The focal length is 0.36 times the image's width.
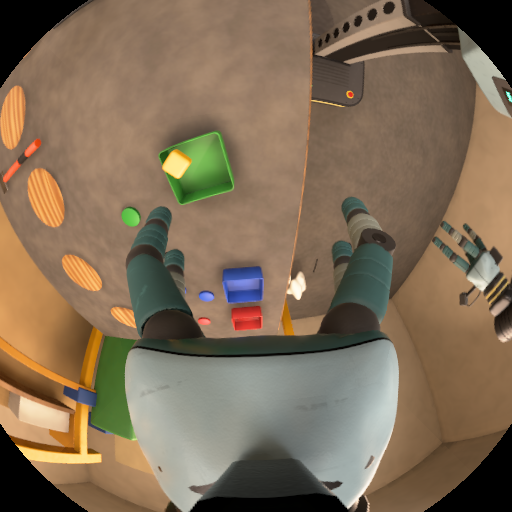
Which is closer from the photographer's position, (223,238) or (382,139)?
(223,238)

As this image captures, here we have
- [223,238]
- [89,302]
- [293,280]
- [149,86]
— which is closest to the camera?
[149,86]

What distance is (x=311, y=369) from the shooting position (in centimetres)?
2.9

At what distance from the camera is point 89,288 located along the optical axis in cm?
60.2

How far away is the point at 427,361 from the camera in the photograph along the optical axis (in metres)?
1.735

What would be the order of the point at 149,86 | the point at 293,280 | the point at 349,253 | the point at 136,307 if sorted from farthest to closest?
the point at 293,280 > the point at 149,86 > the point at 349,253 > the point at 136,307

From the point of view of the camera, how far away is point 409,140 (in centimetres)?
98.9

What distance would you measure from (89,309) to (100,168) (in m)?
0.896

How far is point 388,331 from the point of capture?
2443 mm

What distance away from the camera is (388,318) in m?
2.627

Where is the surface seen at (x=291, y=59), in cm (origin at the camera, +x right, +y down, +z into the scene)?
(7.2, -40.1, 21.6)

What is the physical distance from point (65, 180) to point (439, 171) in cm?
283.3

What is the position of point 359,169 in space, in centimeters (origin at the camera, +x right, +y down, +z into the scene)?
(83.6, -69.9, 121.4)

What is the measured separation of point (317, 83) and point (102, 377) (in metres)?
2.331

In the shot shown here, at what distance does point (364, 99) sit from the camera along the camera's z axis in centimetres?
81.3

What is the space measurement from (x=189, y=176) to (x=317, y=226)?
1393 mm

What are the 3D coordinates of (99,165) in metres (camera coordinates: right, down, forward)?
(-0.399, -0.231, 0.309)

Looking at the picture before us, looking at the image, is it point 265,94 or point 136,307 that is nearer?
point 136,307

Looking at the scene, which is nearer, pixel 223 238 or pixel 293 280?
pixel 223 238

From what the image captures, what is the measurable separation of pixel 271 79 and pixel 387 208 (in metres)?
1.795

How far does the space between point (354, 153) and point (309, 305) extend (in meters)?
2.057

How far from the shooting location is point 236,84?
25.5cm

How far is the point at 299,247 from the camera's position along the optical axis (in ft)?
5.682
